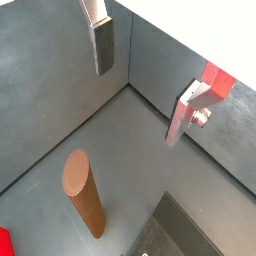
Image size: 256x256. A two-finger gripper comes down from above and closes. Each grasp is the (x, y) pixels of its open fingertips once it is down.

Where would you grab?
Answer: [[62, 187], [105, 189]]

